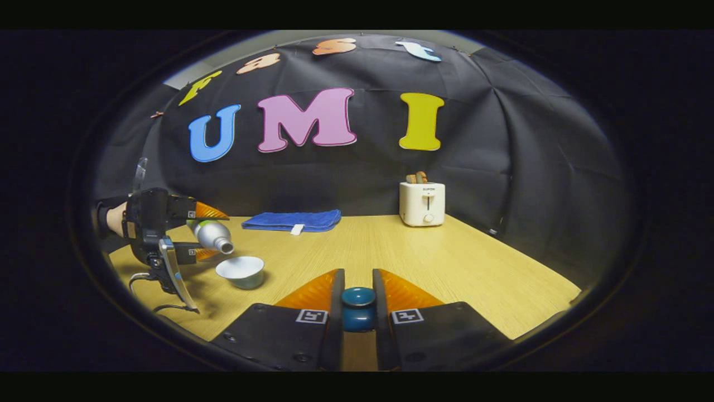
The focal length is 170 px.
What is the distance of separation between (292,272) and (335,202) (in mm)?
399

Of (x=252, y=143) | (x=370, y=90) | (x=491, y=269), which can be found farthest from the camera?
(x=252, y=143)

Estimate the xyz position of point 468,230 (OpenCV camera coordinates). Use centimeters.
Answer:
(33.5, 5.6, 42.0)

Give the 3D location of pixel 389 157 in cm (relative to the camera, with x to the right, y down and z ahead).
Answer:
(11.0, -22.4, 54.8)

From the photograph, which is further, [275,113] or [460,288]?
[275,113]

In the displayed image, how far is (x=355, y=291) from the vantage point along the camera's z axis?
106 mm

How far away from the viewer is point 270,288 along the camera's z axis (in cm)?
21.4

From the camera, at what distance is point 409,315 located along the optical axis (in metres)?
0.065

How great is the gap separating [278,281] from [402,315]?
243 millimetres

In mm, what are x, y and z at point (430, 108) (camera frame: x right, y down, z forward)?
(266, -436, 435)

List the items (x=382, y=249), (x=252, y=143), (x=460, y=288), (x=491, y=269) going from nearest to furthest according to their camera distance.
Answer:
(x=460, y=288)
(x=491, y=269)
(x=382, y=249)
(x=252, y=143)

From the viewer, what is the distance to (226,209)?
622 millimetres

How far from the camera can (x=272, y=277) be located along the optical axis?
0.815 ft

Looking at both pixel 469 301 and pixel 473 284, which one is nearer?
pixel 469 301

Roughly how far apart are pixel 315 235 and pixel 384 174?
33.4 centimetres

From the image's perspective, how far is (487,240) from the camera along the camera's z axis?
1.102 feet

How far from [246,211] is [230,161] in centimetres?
27.2

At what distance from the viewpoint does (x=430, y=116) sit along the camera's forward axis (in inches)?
18.00

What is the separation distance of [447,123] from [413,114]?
0.452 feet

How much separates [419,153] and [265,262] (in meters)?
0.599

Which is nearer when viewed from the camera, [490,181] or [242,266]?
[242,266]

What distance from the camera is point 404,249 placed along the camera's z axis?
350 millimetres

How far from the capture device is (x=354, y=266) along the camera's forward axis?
0.971ft
